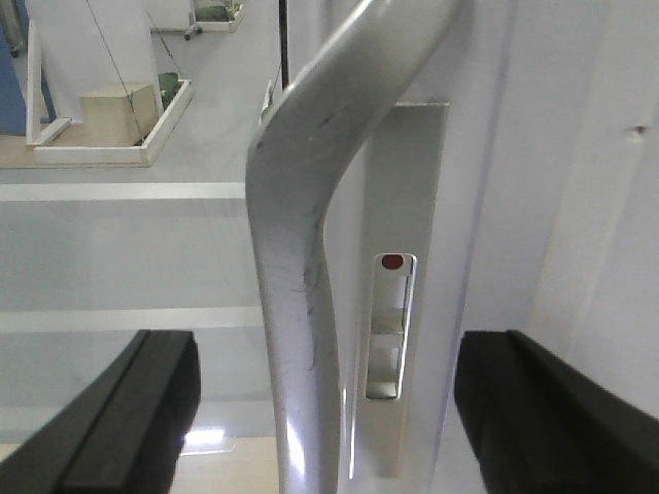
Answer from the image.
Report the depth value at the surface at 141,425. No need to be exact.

around 8 centimeters

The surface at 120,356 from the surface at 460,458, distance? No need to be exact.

around 22 centimeters

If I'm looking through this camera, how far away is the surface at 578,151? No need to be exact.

around 20 centimeters

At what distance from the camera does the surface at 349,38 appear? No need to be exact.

around 13 centimeters

